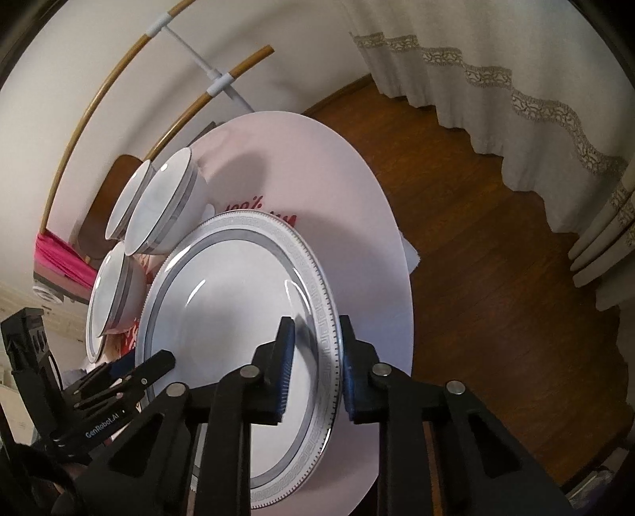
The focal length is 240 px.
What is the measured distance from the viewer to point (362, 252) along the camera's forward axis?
0.141 meters

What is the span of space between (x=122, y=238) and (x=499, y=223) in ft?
3.356

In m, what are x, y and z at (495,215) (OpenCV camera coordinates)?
(0.667, -0.165, 0.696)

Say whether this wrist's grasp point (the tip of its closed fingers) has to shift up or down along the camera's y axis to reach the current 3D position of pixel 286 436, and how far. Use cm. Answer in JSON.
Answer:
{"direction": "down", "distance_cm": 5.4}

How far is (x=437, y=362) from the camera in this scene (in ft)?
2.157

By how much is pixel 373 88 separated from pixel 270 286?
5.486 feet

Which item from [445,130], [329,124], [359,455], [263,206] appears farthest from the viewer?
[329,124]

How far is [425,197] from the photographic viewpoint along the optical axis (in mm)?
867

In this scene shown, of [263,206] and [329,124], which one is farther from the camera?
[329,124]

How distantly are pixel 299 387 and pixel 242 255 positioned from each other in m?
0.093

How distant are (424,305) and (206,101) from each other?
4.043 ft

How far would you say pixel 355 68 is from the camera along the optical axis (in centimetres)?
124.4

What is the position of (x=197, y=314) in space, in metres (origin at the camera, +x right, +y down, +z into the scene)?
(-0.088, 0.041, 0.172)

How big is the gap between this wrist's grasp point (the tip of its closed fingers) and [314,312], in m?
0.025

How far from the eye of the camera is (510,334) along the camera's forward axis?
0.556m

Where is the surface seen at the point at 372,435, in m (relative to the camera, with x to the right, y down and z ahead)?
(0.032, 0.091, 0.102)

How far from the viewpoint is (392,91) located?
108.2cm

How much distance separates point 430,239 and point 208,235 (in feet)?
2.668

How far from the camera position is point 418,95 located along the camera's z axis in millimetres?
939

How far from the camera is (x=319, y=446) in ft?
0.258

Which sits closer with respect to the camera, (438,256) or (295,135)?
(295,135)

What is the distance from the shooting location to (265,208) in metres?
0.194

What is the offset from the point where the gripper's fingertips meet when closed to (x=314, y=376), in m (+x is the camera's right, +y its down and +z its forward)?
(0.000, 0.015, -0.028)

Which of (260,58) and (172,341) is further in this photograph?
(260,58)

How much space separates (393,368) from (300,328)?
2.22 inches

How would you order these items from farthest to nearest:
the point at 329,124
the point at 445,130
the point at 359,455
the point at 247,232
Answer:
the point at 329,124, the point at 445,130, the point at 247,232, the point at 359,455

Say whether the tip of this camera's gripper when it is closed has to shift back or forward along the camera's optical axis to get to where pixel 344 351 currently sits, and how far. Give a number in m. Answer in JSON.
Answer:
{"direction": "back", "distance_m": 0.037}
